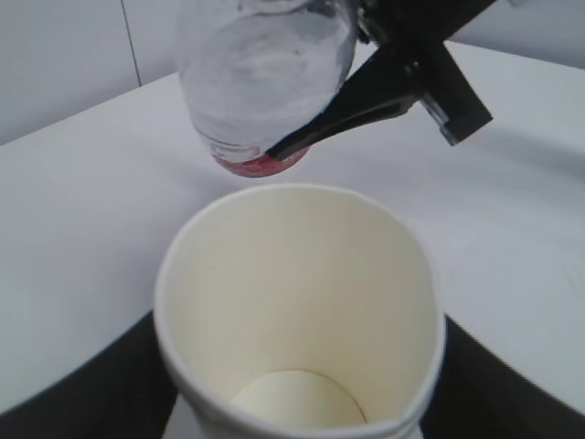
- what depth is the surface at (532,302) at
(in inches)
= 11.1
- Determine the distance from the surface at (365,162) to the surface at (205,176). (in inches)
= 5.7
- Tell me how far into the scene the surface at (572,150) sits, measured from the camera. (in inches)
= 16.8
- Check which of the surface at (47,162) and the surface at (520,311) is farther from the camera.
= surface at (47,162)
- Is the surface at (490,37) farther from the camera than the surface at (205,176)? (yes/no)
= Yes
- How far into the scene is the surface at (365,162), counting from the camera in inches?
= 16.1
